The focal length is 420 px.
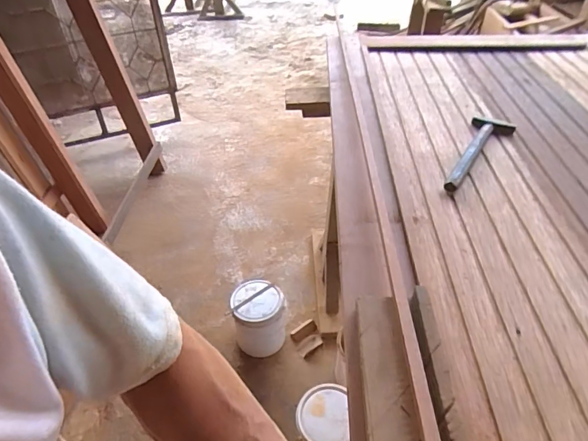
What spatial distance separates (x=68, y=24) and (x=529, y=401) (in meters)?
2.360

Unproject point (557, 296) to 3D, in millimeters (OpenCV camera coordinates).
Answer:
(366, 106, 587)

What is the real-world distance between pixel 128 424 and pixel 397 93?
4.185ft

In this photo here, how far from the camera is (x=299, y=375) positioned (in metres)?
1.425

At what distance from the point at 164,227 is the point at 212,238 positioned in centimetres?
23.5

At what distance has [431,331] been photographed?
0.495m

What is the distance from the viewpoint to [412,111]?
99.4cm

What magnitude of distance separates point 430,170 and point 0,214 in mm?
742

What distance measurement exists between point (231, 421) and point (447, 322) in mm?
338

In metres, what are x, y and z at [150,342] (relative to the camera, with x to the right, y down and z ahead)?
(-0.100, 0.085, 0.299)

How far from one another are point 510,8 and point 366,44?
0.937m

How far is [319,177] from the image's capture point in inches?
89.20

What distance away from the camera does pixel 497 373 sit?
1.668 feet

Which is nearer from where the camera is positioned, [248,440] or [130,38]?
[248,440]

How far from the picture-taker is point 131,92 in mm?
2119

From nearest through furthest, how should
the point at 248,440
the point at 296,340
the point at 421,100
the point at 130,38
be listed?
the point at 248,440 < the point at 421,100 < the point at 296,340 < the point at 130,38

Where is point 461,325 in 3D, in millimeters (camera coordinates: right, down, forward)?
(221, 138, 560)

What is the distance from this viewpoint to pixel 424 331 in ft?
1.643

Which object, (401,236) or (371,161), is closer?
(401,236)

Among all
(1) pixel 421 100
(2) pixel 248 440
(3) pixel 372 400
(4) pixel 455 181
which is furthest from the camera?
(1) pixel 421 100

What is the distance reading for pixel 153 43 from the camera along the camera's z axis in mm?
2335

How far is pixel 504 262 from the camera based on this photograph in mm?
636

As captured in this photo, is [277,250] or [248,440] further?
[277,250]
